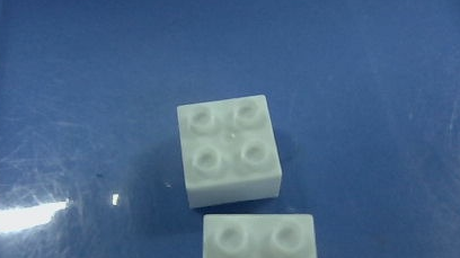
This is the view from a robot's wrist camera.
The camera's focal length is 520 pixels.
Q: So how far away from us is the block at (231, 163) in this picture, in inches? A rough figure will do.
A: About 7 in
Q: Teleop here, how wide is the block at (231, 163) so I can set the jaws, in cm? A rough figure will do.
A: About 3 cm
